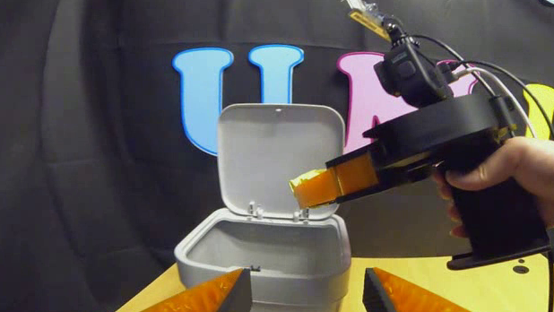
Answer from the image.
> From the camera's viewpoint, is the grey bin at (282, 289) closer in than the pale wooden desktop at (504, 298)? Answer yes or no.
yes
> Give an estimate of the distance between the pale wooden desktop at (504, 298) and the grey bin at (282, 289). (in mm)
approximately 636 mm
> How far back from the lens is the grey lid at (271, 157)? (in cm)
approximately 43.7 cm
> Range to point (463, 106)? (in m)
approximately 0.140 m
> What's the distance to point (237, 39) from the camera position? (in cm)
approximately 66.3 cm
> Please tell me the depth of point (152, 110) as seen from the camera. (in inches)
approximately 29.2 in
